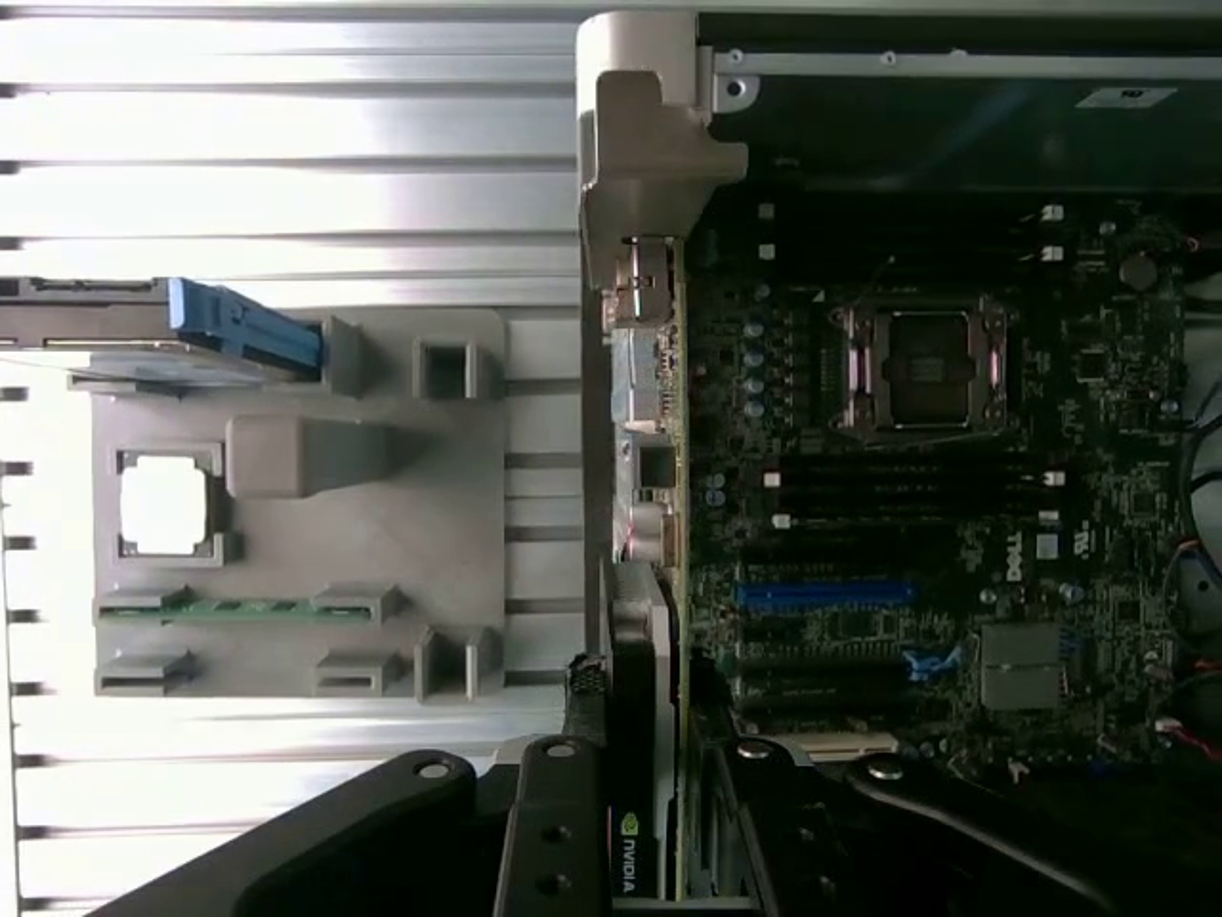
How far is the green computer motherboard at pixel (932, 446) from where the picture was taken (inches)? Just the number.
15.4
